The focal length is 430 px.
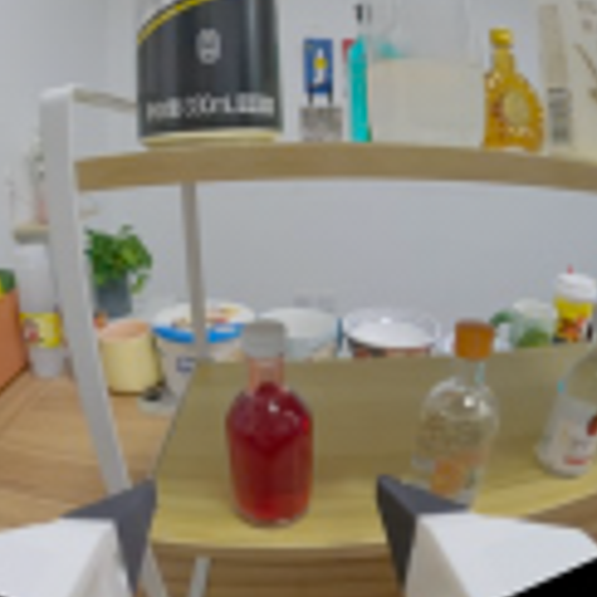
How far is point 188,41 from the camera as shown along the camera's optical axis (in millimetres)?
117

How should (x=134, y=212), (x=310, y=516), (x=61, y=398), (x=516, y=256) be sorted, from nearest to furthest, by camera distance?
(x=310, y=516)
(x=61, y=398)
(x=134, y=212)
(x=516, y=256)

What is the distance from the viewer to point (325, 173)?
0.12 m

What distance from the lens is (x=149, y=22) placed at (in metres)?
0.12

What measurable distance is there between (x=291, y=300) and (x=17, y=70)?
1557 mm

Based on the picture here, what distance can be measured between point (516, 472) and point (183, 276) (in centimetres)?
192.4

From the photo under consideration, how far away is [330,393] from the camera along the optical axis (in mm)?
309

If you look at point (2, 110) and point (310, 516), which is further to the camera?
point (2, 110)

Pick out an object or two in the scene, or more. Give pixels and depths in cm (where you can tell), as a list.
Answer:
- yellow bottle (511, 95): 23.6 cm
- clear glass bottle (452, 428)
- glass pitcher (408, 12)
- red label (579, 408): 18.5 cm
- tall white bottle (579, 12)
- potted plant (119, 261): 127.8 cm

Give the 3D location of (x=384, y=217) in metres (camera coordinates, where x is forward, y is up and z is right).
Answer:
(1.967, 0.376, 0.408)

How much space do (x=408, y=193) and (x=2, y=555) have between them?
6.691 feet

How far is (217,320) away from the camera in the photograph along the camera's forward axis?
1.922 ft

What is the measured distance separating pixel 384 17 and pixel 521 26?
2.35 m

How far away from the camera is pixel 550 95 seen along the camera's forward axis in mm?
156

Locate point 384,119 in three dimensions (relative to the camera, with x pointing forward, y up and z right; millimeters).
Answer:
(146, 65, 33)

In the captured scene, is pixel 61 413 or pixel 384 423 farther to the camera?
pixel 61 413

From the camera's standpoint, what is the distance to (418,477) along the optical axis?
0.611 feet

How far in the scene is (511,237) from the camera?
6.639 feet
